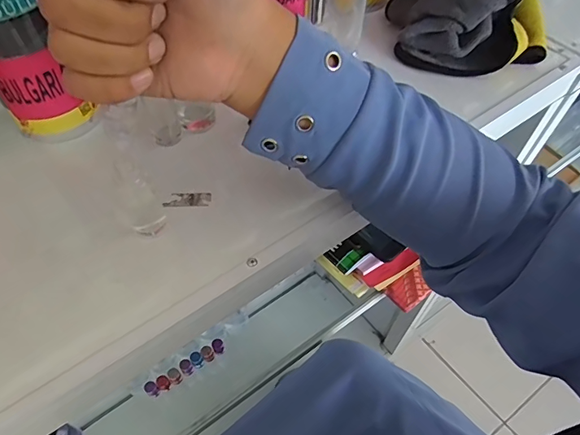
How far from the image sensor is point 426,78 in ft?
1.390

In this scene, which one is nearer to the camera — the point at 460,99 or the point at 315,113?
the point at 315,113

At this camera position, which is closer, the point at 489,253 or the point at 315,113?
the point at 315,113

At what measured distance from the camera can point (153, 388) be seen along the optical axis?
524 millimetres

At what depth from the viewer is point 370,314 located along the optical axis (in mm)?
1047

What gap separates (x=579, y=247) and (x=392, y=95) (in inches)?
5.67

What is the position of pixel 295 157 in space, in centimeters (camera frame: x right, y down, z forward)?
(0.3, -3.5, 27.0)

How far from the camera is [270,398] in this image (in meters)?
0.579

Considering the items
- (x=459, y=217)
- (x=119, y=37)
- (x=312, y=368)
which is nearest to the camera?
(x=119, y=37)

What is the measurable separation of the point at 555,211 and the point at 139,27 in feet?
0.883

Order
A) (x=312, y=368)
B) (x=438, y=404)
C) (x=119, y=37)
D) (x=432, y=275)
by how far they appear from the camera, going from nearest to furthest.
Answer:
(x=119, y=37)
(x=432, y=275)
(x=438, y=404)
(x=312, y=368)

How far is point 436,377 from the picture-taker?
112.8 centimetres

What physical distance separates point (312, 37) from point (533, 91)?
12.15 inches

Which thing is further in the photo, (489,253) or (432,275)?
(432,275)

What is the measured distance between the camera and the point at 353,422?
0.533m

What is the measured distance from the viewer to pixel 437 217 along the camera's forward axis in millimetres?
285

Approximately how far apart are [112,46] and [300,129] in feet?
0.344

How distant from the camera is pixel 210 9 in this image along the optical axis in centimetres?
20.4

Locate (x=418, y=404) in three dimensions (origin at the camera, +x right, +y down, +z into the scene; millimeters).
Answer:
(159, 232, 520)

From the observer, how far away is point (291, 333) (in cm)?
107.6

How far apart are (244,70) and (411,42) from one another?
0.242m

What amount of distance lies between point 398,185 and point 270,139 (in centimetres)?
8.3

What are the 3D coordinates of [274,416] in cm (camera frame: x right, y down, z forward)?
(-2.1, 27.0, 56.4)
